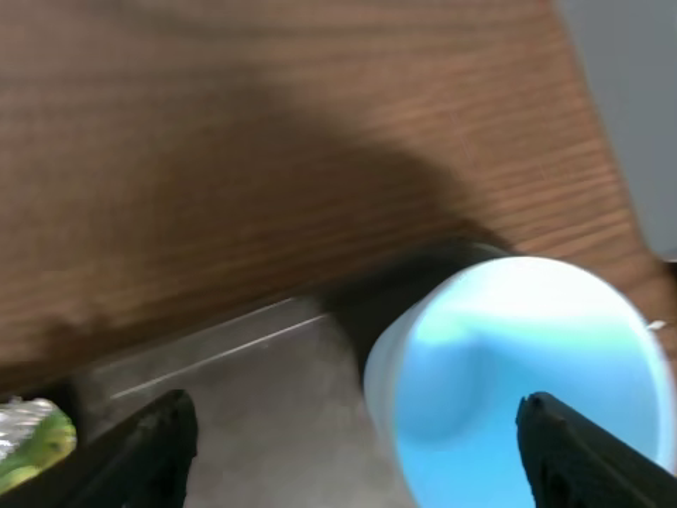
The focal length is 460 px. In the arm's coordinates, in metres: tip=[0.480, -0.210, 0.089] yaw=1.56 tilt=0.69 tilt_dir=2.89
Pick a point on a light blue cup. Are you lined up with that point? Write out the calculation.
Light blue cup: at (473, 359)
Going straight down, the gripper lands at: (314, 385)
Error right in the picture ≈ 0.064 m
Error up in the picture ≈ 0.011 m
Picture right, in the arm's axes = (cos(yaw), sin(yaw)) = (cos(1.56), sin(1.56)) = (0.011, 1.000)
Picture up, in the arm's axes = (-sin(yaw), cos(yaw)) = (-1.000, 0.011)
Move = error right * picture right + error up * picture up = 0.064 * (0.011, 1.000) + 0.011 * (-1.000, 0.011) = (-0.010, 0.064) m
New position = tip + move = (0.480, -0.210) + (-0.010, 0.064) = (0.470, -0.146) m
Length of the move = sqrt((-0.010)^2 + 0.064^2) = 0.065 m
Lined up (within 0.02 m)? 0.065 >= 0.02, so no
